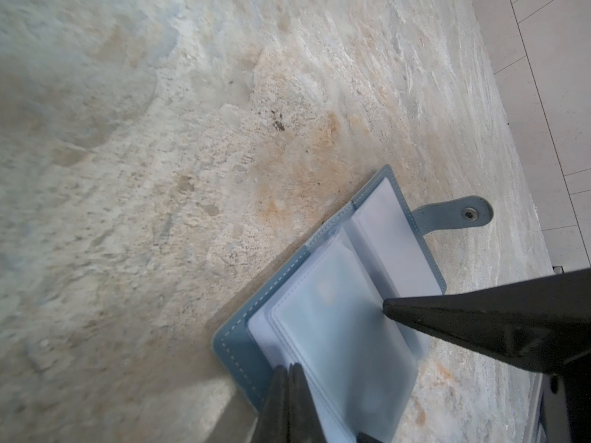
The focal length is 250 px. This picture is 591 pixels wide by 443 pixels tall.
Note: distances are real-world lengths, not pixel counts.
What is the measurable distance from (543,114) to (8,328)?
0.775 meters

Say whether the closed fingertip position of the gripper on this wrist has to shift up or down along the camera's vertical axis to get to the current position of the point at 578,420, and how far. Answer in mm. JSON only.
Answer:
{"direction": "down", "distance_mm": 17}

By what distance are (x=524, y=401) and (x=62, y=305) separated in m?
0.418

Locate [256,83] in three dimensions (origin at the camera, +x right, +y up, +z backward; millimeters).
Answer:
(-20, 65, -130)

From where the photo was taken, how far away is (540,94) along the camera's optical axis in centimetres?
52.8

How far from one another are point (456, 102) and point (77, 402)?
42.5 cm

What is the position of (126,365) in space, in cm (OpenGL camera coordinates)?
(-5.2, -4.2, -7.2)

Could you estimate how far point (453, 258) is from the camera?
23.4 cm

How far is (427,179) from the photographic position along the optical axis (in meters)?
0.233

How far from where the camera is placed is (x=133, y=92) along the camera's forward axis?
0.302 ft

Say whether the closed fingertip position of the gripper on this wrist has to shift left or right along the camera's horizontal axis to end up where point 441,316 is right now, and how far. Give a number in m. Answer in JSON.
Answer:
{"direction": "right", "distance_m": 0.070}

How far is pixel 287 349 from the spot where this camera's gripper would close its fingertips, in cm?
1.1

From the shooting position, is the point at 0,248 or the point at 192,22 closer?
the point at 0,248

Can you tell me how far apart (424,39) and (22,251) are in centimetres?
38.6

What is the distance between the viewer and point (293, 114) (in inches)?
5.60

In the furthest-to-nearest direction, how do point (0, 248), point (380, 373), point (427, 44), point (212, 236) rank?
1. point (427, 44)
2. point (380, 373)
3. point (212, 236)
4. point (0, 248)

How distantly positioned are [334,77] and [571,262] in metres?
0.692

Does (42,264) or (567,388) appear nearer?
(42,264)

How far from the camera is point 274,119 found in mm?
132

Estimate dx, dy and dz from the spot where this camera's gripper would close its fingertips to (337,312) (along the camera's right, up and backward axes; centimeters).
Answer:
(2.5, 1.4, -2.9)

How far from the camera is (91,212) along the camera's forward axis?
0.076m

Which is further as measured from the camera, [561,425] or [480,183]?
[480,183]

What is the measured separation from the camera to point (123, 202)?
8.2 cm

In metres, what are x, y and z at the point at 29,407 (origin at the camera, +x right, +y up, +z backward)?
(-0.069, -0.045, -0.058)

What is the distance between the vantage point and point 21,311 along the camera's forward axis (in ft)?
0.203

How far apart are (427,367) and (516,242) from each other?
1.069 feet

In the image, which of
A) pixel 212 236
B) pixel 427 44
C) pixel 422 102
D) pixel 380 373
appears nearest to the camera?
pixel 212 236
